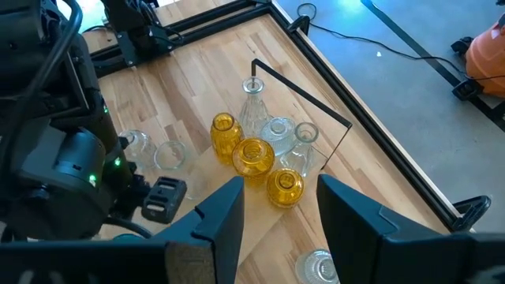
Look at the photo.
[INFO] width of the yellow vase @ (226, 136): 51 millimeters
